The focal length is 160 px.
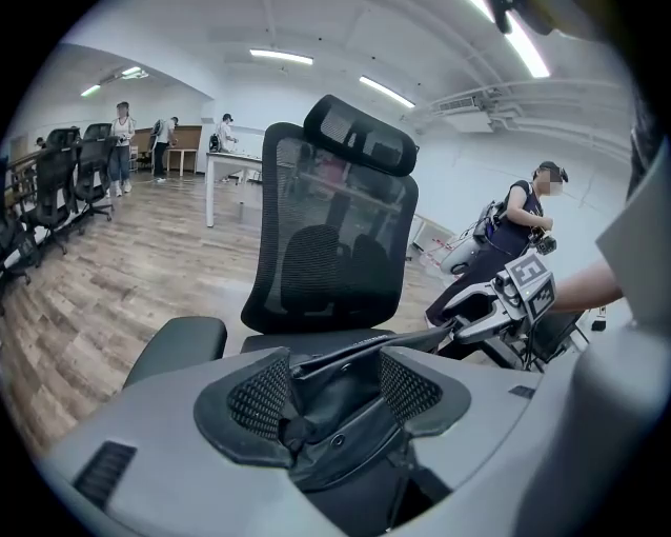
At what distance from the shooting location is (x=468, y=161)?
224.5 centimetres

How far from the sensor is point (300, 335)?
1.391 ft

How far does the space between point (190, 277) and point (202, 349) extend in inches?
44.82

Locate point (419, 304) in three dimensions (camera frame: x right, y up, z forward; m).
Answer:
(0.885, -0.386, 1.543)

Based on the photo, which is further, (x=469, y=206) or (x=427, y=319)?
(x=469, y=206)

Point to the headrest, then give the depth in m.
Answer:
(361, 136), 0.392 m

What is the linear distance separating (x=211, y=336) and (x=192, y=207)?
2.524 m

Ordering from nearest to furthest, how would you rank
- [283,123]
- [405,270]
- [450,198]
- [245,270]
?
[283,123]
[245,270]
[405,270]
[450,198]

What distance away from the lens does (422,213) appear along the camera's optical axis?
3413 mm

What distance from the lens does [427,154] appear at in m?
3.288

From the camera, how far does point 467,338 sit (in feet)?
0.651

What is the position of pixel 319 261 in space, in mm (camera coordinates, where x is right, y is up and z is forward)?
(-42, 17, 401)

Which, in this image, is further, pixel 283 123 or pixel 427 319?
pixel 427 319

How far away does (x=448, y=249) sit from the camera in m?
2.383

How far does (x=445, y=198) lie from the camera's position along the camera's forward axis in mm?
2822

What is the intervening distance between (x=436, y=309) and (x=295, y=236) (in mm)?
1384

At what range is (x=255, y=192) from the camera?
307.7 centimetres

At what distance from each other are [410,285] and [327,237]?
1736mm
